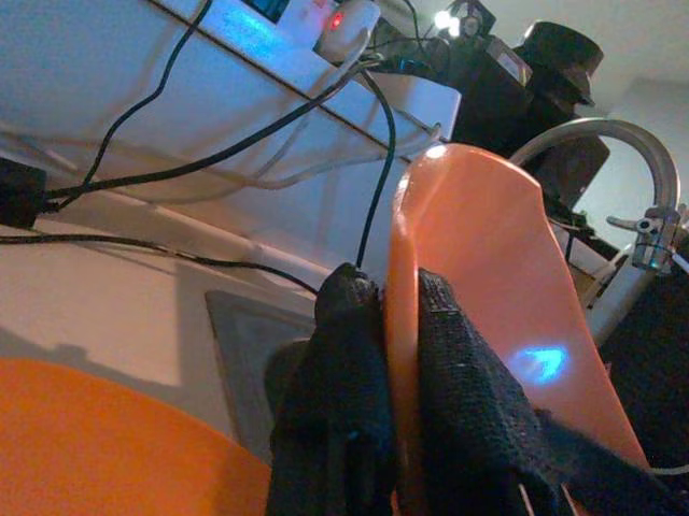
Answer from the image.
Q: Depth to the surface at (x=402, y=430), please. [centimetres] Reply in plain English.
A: The depth of the surface at (x=402, y=430) is 6.2 cm.
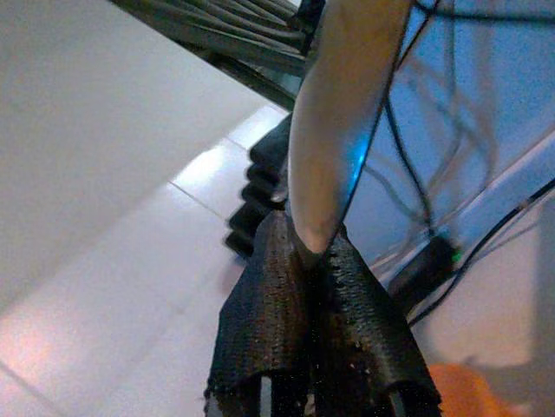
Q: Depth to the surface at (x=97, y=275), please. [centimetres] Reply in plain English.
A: The depth of the surface at (x=97, y=275) is 81.7 cm.
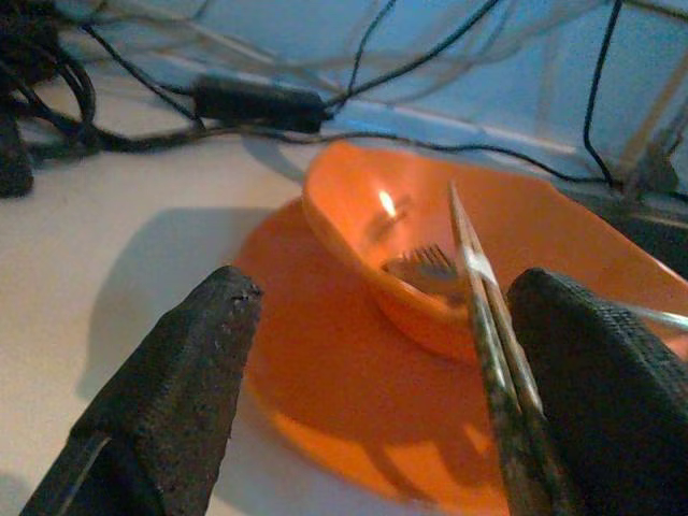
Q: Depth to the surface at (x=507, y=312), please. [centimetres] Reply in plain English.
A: The depth of the surface at (x=507, y=312) is 11.3 cm.
